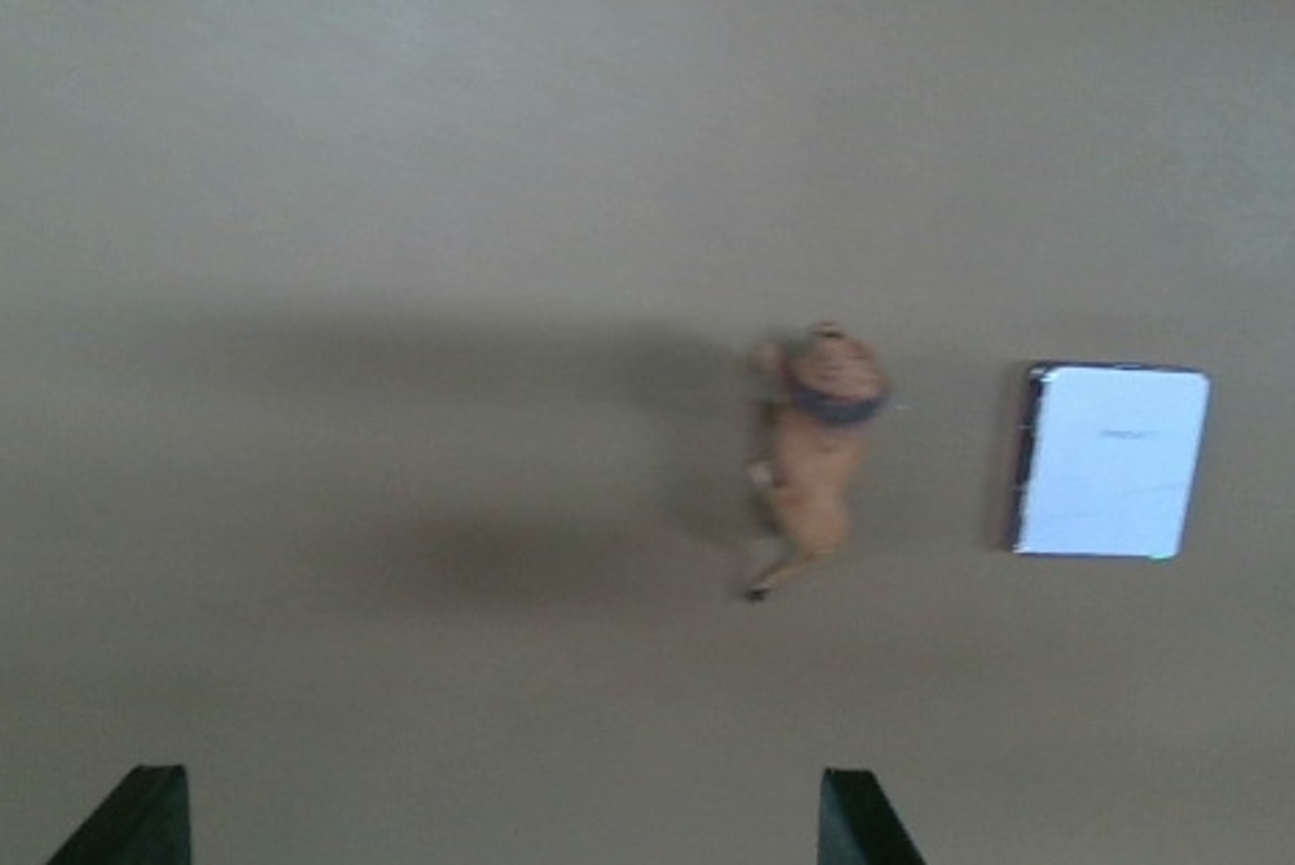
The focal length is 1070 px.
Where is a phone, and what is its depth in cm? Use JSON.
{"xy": [1108, 429], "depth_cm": 45.6}
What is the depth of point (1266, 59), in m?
0.444
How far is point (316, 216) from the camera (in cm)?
41.1
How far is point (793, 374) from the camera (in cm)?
39.8
